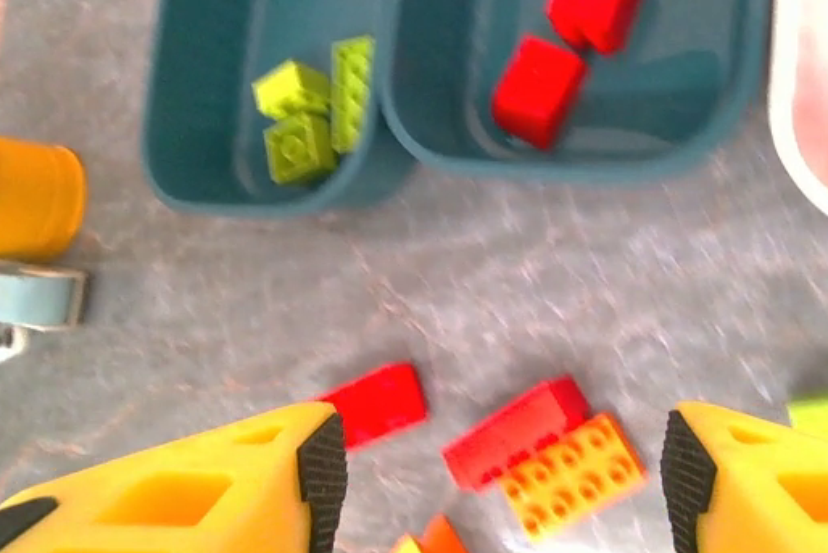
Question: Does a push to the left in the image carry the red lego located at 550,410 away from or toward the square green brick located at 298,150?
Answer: toward

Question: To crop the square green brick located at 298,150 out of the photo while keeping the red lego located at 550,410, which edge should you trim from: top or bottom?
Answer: top

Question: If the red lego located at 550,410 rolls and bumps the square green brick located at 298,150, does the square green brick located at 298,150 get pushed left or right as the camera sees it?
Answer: left

